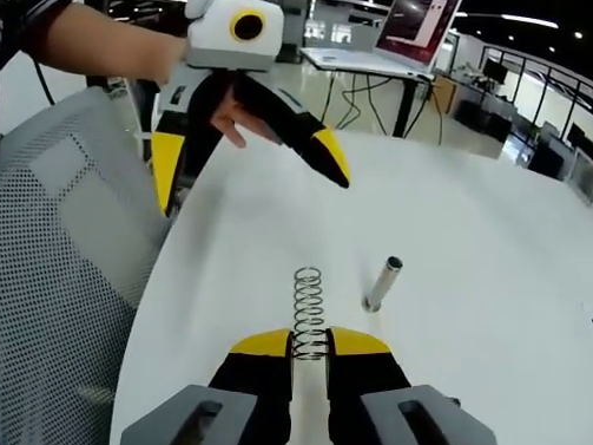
(1) From where this photo was taken, how far away is the spot at pixel (452,65)? In m, please. Answer in a sentence.
Solution: In camera coordinates, the spot at pixel (452,65) has a depth of 3.930 meters.
(2) What's the camera's distance to the spot at pixel (478,233)? In m, please. Answer in a sentence.
Solution: Along the camera's viewing axis, the spot at pixel (478,233) is 0.280 meters out.
(3) How far away from the viewer does the spot at pixel (436,346) sit? In m, please. Answer in a sentence.
Solution: Measured from the camera, the spot at pixel (436,346) is 0.166 meters away.
(4) Please verify whether the lens is less than 8.3 meters from the spot at pixel (469,100). Write 1 for yes and 0 for no.
Solution: 1
(5) How far away does the spot at pixel (370,61) sit from the point where this was shot? In m, please. Answer in a sentence.
Solution: The estimated depth of the spot at pixel (370,61) from the camera is 0.456 meters.
(6) By what amount is the spot at pixel (228,161) deeper than the spot at pixel (486,352)? In m, please. Answer in a sentence.
Solution: Relative to the camera, the spot at pixel (228,161) is deeper than the spot at pixel (486,352) by 0.207 meters.
